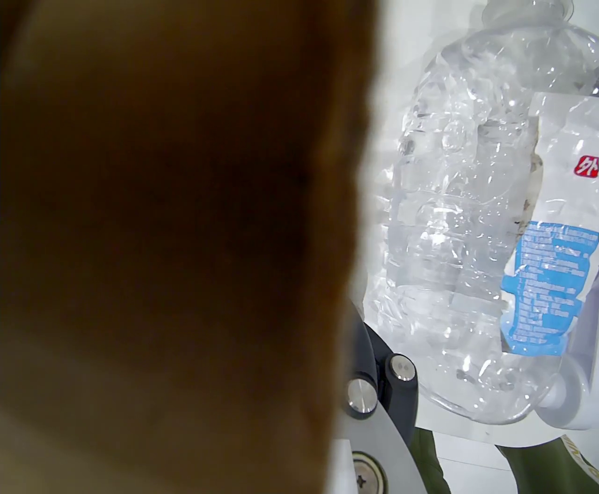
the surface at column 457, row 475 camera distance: 75.5 centimeters
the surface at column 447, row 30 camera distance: 9.6 centimeters
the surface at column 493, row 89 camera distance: 9.6 centimeters
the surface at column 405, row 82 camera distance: 10.1 centimeters
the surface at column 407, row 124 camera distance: 10.4 centimeters
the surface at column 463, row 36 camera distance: 9.5 centimeters
